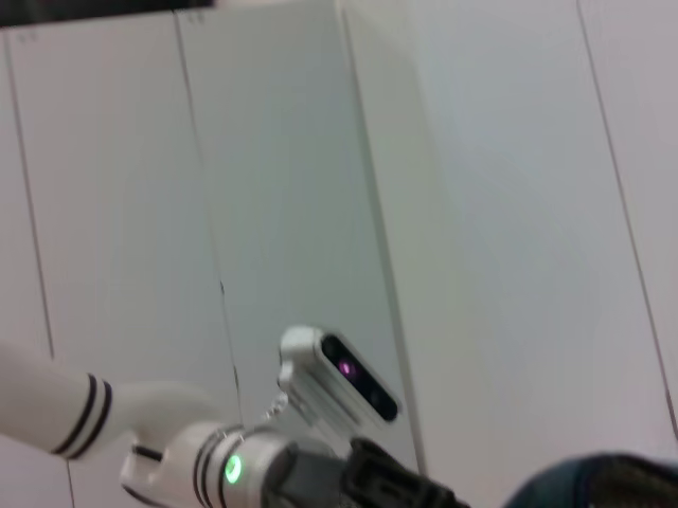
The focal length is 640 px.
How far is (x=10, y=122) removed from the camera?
151.9 cm

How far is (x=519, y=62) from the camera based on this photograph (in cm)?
82.9

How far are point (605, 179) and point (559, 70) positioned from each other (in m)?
0.145

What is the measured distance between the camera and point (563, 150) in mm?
768

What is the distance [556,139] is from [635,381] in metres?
0.293

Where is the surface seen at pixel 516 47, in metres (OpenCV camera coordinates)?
(0.218, -0.268, 0.830)

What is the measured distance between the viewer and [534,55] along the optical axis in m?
0.796

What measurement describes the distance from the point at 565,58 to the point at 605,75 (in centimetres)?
7.5

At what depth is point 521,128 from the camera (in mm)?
846

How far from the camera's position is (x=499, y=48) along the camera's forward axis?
0.869 metres

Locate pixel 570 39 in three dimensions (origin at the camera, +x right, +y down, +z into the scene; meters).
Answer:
(0.251, -0.243, 0.725)

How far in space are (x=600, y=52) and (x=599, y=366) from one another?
356 millimetres

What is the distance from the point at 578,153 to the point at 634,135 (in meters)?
0.097

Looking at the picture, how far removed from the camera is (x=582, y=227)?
75.5 centimetres

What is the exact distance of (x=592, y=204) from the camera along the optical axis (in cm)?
73.0

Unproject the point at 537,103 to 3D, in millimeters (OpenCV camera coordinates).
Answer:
(238, -190, 803)

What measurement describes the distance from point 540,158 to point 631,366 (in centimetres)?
27.5

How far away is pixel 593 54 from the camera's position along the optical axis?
689mm
